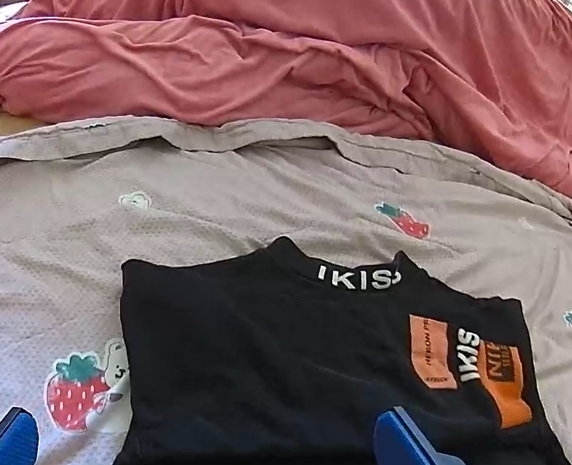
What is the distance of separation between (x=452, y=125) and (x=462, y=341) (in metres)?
0.443

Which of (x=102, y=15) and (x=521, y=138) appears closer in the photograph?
(x=102, y=15)

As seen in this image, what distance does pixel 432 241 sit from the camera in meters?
0.472

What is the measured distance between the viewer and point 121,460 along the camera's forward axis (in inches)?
8.11

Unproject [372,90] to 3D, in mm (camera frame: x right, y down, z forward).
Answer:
(143, -227, 626)

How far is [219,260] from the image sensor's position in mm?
361

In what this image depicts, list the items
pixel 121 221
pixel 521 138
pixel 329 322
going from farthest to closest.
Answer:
pixel 521 138 → pixel 121 221 → pixel 329 322

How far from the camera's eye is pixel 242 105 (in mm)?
540

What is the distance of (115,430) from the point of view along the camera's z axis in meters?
0.230

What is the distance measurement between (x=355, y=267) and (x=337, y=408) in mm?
159

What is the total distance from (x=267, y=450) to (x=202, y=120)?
41.5 cm

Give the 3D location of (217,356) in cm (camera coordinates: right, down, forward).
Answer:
(-4.5, 8.2, 26.7)

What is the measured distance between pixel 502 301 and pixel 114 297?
0.385 metres

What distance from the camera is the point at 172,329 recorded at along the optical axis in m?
0.274

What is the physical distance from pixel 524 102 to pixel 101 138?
766 mm

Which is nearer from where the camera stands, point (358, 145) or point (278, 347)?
point (278, 347)

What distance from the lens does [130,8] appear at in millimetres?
562

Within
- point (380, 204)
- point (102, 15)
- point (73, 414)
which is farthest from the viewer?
point (102, 15)

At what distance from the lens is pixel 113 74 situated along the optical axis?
1.605ft

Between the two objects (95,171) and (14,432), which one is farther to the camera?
(95,171)

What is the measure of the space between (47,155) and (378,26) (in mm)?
503

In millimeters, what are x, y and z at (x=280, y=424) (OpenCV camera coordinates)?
(0, 119, 242)

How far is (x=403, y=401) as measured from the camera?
279mm
